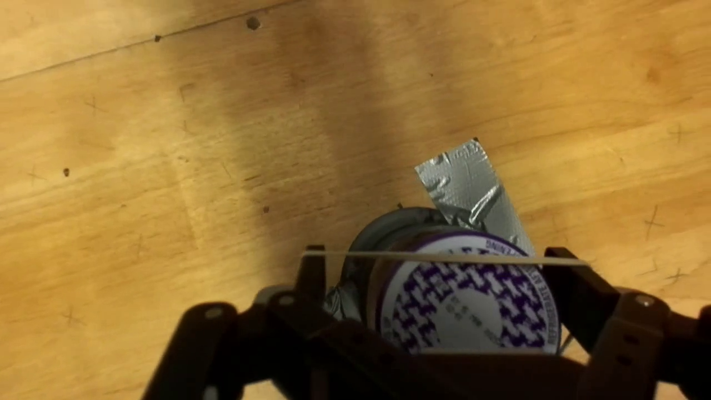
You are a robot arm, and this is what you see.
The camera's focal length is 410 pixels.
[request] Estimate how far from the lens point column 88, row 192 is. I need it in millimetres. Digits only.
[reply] 281
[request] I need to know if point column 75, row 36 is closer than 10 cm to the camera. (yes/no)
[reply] no
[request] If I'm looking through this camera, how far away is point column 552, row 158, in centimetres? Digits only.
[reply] 27.8
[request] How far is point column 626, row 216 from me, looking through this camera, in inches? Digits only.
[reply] 10.8
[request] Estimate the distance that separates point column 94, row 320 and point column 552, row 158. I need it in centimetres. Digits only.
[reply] 33.0
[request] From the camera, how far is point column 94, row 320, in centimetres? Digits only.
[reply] 27.6
